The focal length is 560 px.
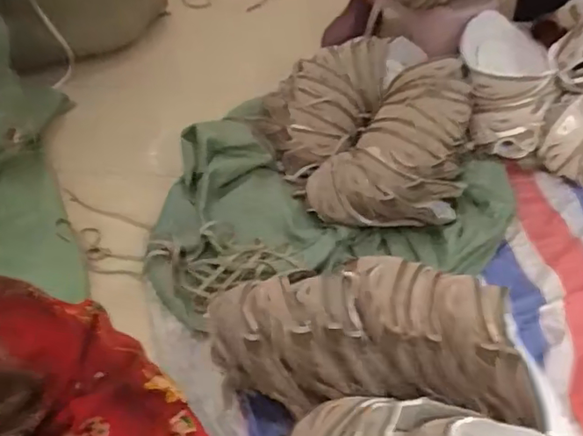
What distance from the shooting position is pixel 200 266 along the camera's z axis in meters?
0.897

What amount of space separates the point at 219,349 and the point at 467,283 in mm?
346

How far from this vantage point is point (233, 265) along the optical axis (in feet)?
2.885

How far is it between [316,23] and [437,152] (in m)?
0.615

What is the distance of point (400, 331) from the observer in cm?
71.3

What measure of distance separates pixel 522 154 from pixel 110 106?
2.881 feet

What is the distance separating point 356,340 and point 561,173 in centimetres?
60.3

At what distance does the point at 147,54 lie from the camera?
4.430 feet

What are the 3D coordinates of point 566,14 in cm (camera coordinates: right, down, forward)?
(53.2, -39.3, 106.7)

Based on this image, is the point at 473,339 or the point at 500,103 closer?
the point at 473,339

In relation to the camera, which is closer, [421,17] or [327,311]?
[327,311]

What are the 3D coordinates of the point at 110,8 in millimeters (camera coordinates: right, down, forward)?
(-425, -492, 1311)

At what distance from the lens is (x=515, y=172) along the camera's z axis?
3.551ft

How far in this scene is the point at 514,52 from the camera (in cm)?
110.7

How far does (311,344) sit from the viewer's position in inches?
28.54

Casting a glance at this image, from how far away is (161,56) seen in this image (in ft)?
4.442

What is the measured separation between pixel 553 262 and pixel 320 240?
1.325 ft

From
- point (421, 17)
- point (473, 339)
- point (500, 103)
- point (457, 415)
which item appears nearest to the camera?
point (457, 415)

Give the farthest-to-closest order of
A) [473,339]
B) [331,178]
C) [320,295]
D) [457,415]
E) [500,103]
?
[500,103]
[331,178]
[320,295]
[473,339]
[457,415]

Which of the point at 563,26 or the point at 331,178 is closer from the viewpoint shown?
the point at 331,178

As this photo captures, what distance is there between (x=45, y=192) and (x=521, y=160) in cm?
93.6

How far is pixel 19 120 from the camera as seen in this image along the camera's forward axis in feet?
3.419

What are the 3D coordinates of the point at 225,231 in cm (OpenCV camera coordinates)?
(-10.9, 2.2, 92.1)
